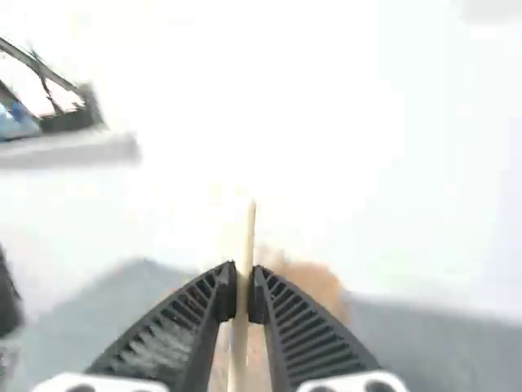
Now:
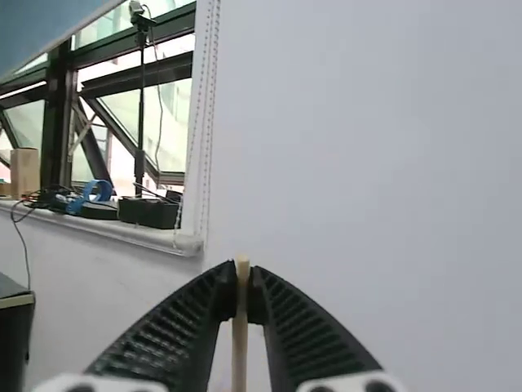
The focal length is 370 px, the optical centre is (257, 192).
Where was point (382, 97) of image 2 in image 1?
out of view
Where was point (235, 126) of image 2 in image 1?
out of view
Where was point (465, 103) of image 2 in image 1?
out of view
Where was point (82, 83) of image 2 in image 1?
out of view
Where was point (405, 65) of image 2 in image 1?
out of view
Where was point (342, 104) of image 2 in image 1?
out of view
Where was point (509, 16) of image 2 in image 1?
out of view
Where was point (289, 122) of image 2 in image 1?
out of view
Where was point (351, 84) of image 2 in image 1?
out of view
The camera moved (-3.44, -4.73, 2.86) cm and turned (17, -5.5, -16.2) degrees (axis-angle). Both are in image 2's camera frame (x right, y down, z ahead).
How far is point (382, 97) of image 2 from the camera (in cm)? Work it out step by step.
Same point in image 1: out of view, so can't triangulate
Depth ≈ 45.7 cm
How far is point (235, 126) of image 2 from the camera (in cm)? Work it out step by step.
Same point in image 1: out of view, so can't triangulate
Depth ≈ 59.1 cm
